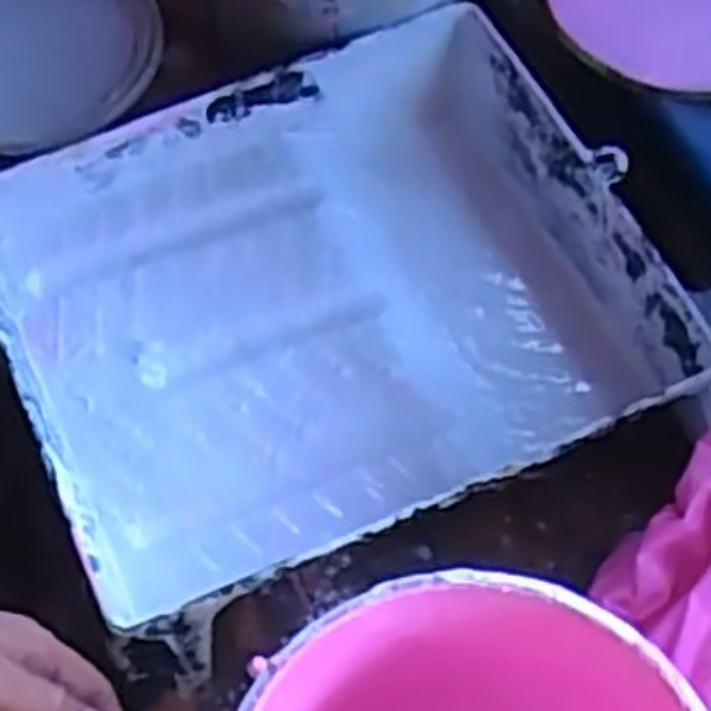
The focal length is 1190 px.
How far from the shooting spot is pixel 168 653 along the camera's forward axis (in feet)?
1.843

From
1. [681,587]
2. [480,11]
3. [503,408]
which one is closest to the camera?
[681,587]

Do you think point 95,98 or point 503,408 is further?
point 95,98

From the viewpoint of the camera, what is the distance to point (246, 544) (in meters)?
0.594

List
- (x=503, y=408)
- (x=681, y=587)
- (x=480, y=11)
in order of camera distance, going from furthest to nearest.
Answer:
(x=480, y=11) > (x=503, y=408) > (x=681, y=587)

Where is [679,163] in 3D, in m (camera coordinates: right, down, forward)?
(0.177, -0.104, 0.654)

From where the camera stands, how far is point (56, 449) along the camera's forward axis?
607 millimetres

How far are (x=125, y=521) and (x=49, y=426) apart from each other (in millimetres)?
65

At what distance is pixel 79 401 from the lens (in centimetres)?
63.4

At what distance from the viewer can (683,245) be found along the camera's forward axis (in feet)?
2.190

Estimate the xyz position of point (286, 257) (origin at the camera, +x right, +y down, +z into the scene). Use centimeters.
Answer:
(-4.0, -5.6, 69.2)

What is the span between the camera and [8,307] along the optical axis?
2.171ft

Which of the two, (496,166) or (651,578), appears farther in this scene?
(496,166)

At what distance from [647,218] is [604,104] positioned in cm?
6.9

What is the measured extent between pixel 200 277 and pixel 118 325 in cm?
5.5

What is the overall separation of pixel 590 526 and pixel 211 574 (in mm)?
208

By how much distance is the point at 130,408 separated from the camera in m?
0.642

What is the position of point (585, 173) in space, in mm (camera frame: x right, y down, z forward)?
(129, -102, 673)

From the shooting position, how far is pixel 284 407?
0.642 meters

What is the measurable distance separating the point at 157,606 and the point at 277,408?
135 millimetres

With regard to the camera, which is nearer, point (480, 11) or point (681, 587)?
point (681, 587)

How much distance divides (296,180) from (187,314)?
11.7 cm

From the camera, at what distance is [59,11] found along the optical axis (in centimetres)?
84.3
